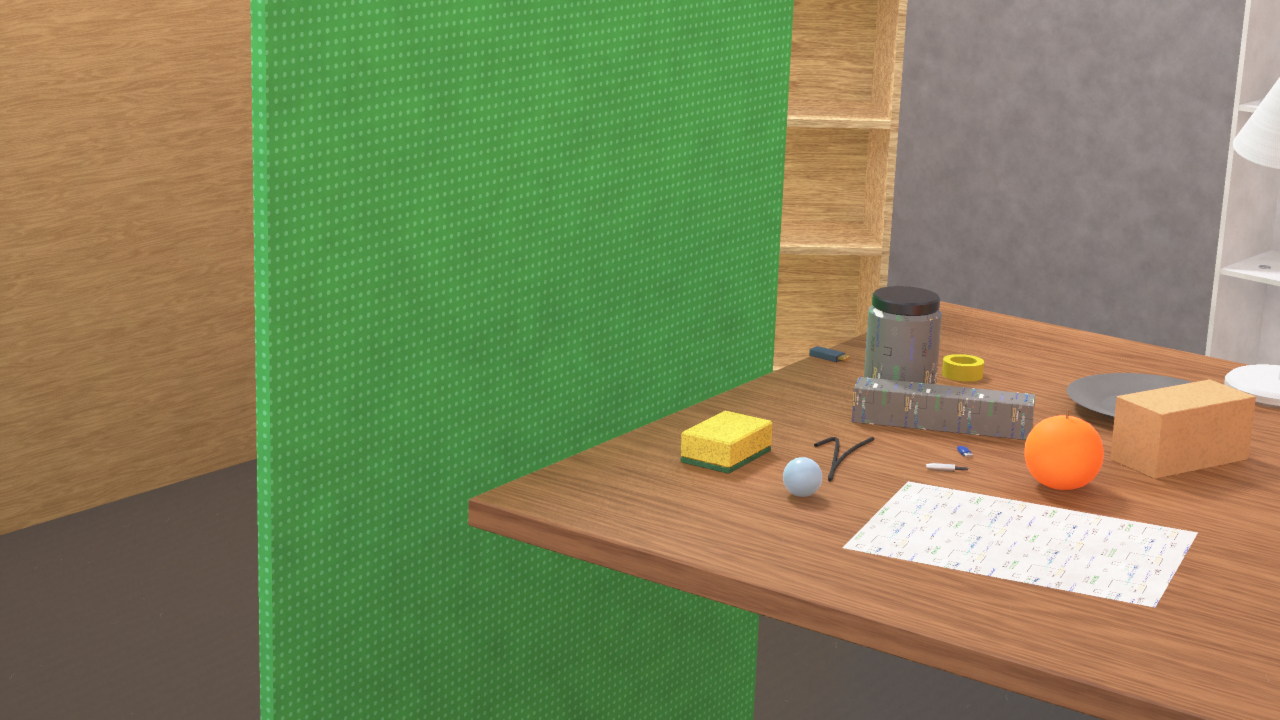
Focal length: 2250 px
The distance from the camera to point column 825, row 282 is 4.23 meters.
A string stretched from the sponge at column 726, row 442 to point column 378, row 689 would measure 0.57 meters.
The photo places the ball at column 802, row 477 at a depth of 2.24 meters.
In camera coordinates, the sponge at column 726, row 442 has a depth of 2.32 meters.
